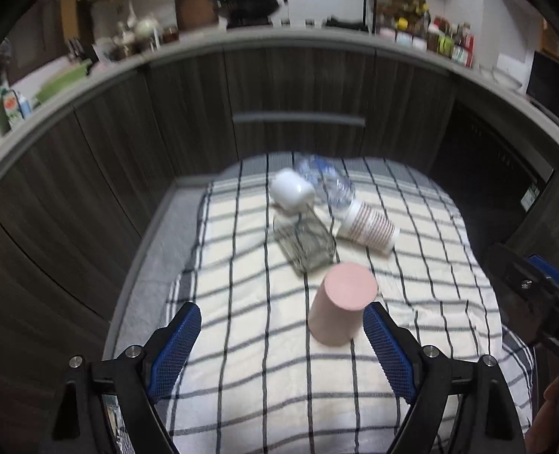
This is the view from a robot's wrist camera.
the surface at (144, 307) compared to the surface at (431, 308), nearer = the surface at (431, 308)
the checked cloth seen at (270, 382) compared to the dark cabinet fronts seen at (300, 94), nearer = the checked cloth
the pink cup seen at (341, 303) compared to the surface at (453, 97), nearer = the pink cup seen at (341, 303)
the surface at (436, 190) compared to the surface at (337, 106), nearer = the surface at (436, 190)
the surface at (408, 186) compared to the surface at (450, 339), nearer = the surface at (450, 339)
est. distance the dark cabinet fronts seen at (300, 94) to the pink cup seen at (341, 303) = 90.3 centimetres
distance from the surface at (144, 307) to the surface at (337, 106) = 118.7 centimetres
